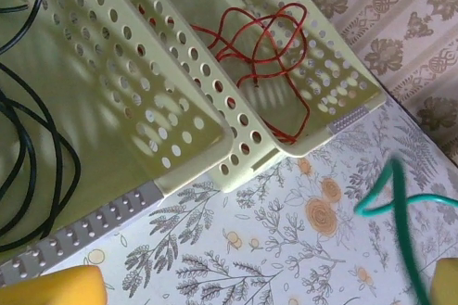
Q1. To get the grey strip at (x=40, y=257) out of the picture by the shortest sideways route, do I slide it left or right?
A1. Left.

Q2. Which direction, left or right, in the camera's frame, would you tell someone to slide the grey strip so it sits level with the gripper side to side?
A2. Right.

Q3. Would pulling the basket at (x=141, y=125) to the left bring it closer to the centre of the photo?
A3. No.

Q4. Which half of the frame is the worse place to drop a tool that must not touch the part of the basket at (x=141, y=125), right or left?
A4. Left.

